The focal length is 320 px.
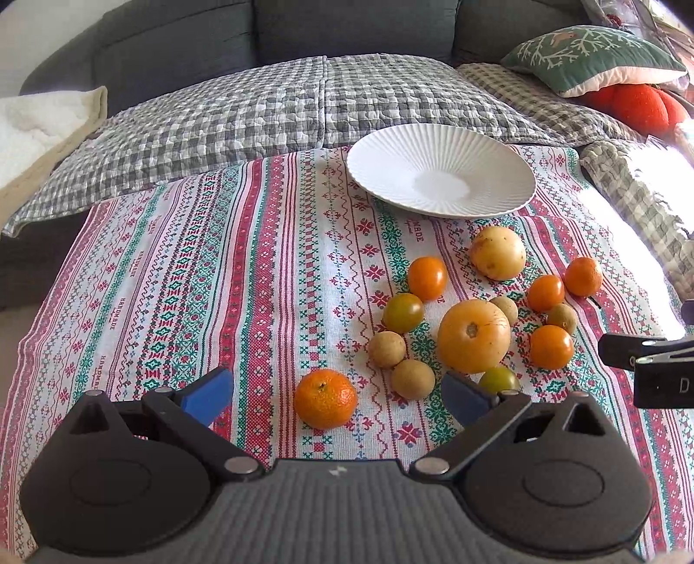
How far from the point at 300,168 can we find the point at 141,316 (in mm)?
260

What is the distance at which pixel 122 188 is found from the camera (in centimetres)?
43.1

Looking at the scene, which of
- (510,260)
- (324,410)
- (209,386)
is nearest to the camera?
(209,386)

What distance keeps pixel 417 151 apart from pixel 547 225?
18.5 centimetres

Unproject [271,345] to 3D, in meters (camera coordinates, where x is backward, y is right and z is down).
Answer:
(-0.237, -0.049, 0.036)

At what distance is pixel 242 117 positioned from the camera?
417mm

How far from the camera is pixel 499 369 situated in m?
0.188

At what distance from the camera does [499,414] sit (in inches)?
3.08

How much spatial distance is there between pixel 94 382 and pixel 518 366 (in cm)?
36.0

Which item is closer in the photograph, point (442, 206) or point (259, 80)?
point (442, 206)

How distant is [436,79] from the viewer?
1.640 ft

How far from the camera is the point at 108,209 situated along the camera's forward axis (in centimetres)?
42.0

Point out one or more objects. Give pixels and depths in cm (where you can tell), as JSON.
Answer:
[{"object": "patterned cloth", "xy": [216, 268], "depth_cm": 30.1}, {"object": "yellow round fruit", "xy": [498, 252], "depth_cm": 24.3}, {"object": "white ribbed plate", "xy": [440, 172], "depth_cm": 36.1}, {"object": "grey checked quilt", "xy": [269, 113], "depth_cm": 41.7}, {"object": "mandarin", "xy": [325, 398], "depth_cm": 18.0}, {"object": "cream blanket", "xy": [38, 130]}]

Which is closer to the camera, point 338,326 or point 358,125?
point 338,326

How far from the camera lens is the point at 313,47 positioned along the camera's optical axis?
0.691m

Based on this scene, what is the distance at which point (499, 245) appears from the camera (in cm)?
24.2

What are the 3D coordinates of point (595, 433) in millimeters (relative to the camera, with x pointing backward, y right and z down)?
(-62, 71, 38)

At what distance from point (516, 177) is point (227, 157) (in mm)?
383
